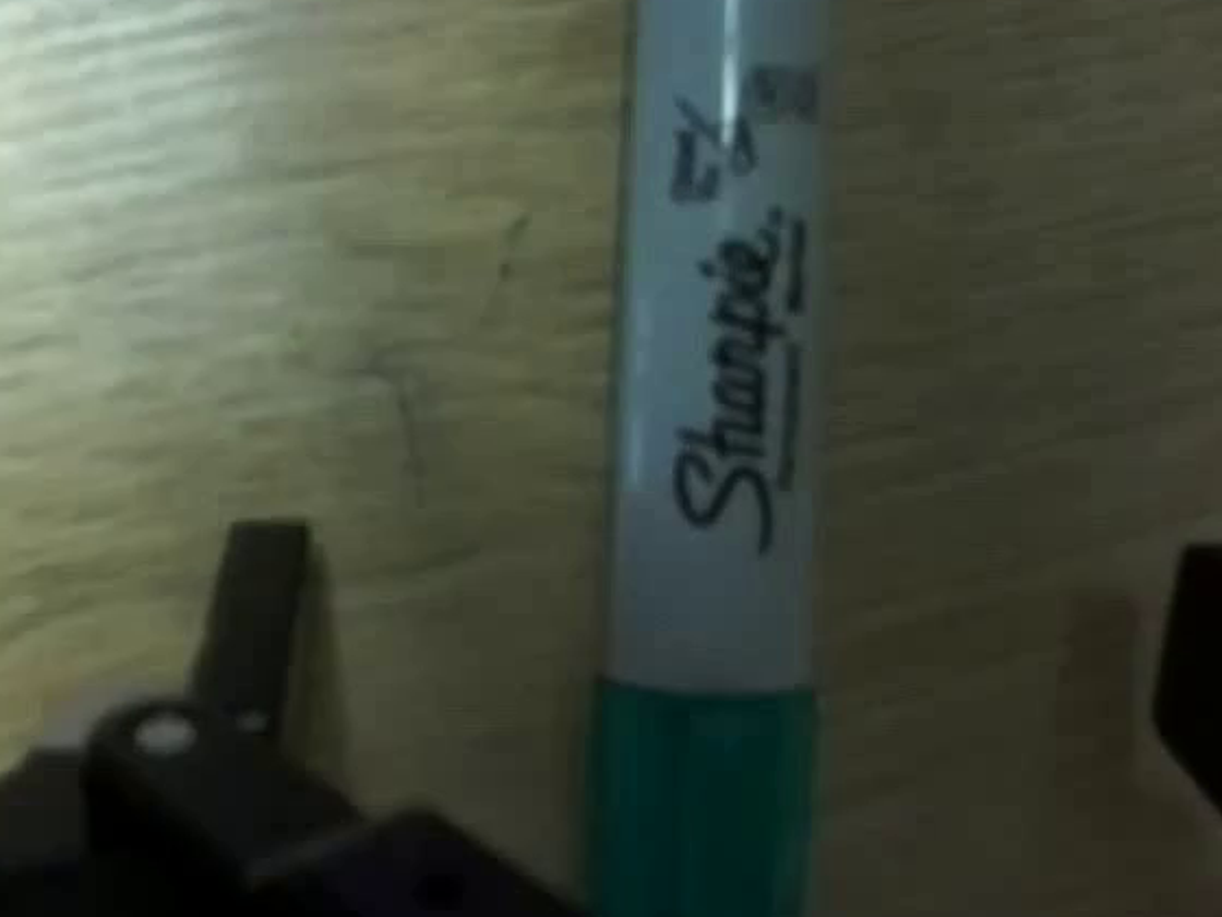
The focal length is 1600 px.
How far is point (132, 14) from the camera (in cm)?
16.0
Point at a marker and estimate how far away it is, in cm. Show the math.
Pixel: (708, 708)
Endpoints: (614, 371), (819, 381)
Size in the image = sqrt((819 - 614)^2 + (381 - 371)^2) = 205 px
True size ≈ 2.0 cm
Depth = focal length * true size / size in the image = 1600 * 2.0 / 205 = 15.6 cm
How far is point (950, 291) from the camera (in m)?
0.17
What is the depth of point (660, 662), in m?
0.16
